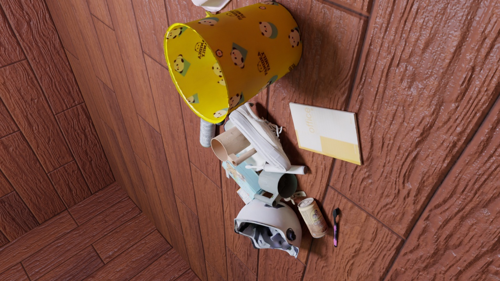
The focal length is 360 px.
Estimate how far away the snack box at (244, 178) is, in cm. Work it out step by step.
Opposite edges: (227, 160), (260, 193)
Physical size ≈ 16.2 cm
Size in the image = √((260 − 227)² + (193 − 160)²) = 47 px
Depth = focal length × physical size ÷ size in the image = 360 × 16.2 ÷ 47 = 124.1 cm
